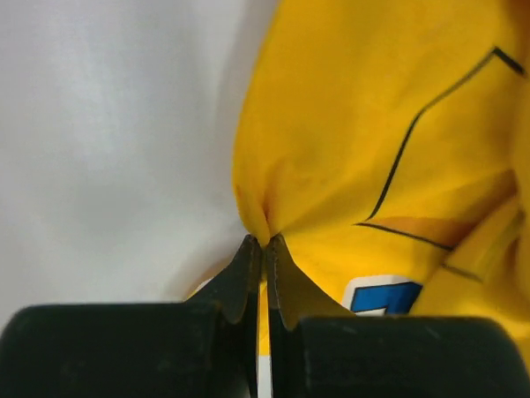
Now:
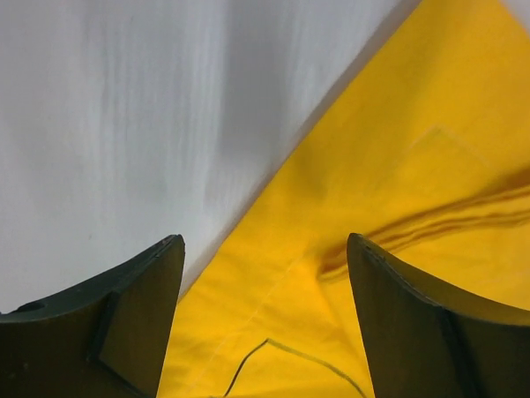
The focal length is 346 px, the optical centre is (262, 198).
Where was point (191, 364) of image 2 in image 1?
hidden
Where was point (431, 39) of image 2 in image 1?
out of view
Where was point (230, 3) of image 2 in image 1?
out of view
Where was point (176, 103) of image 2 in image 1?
out of view
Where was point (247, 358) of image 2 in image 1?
hidden
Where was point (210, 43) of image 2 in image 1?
out of view
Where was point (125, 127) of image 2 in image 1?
out of view
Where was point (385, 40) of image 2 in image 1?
out of view
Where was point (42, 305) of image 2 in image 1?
on the gripper
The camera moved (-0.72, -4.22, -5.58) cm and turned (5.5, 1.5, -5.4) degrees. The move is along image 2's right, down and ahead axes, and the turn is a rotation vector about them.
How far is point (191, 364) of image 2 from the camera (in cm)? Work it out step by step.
Same point in image 1: hidden, so can't triangulate
Depth ≈ 23.1 cm
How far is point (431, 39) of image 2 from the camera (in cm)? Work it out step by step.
Same point in image 1: out of view, so can't triangulate
Depth ≈ 12.9 cm
